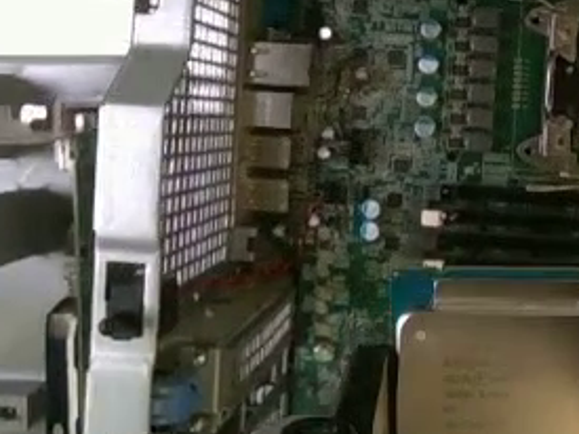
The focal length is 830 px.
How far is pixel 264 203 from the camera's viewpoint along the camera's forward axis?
0.354 m

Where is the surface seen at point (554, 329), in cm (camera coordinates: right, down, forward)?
(4.3, 1.9, 13.3)

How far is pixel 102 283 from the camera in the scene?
22.4 centimetres

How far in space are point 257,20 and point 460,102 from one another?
9.1 centimetres

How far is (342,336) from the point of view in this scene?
0.368 m

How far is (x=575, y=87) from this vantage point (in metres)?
0.333

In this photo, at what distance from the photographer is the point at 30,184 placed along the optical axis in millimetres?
403

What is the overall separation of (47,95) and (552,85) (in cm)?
22.7

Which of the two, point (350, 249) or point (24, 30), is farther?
point (24, 30)

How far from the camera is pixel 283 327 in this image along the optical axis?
354mm

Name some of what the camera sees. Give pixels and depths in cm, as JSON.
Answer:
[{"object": "cpu", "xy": [510, 413], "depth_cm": 13.5}]

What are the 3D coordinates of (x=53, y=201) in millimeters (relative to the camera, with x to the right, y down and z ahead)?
(-105, -8, 401)

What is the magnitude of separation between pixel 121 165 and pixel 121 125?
10 mm

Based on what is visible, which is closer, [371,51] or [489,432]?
[489,432]

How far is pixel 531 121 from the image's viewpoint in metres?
0.341

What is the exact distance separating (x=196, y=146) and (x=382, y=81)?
0.354 ft

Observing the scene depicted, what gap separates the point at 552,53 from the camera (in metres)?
0.331

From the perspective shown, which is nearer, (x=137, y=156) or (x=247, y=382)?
(x=137, y=156)
